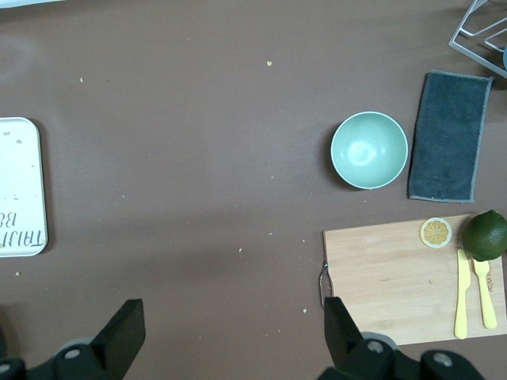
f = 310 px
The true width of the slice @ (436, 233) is 5.7 centimetres.
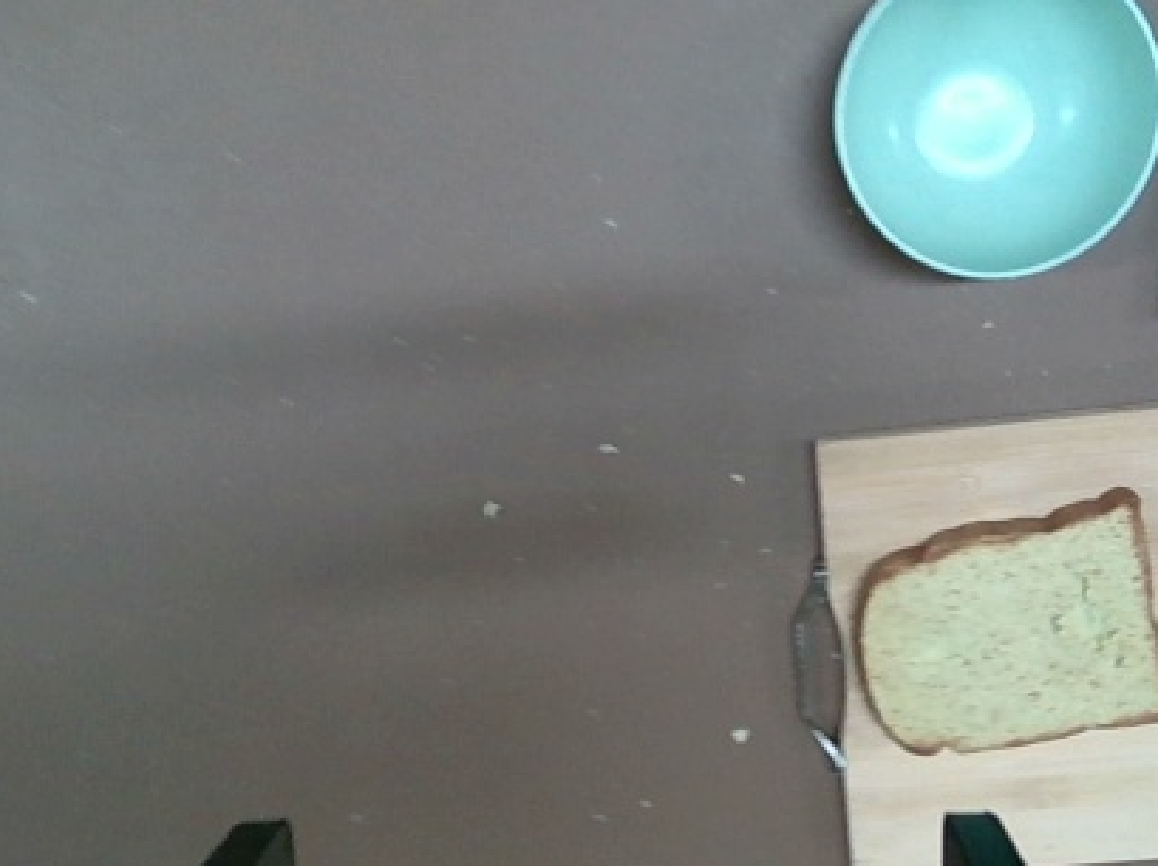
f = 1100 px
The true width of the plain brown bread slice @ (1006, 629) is 14.1 centimetres.
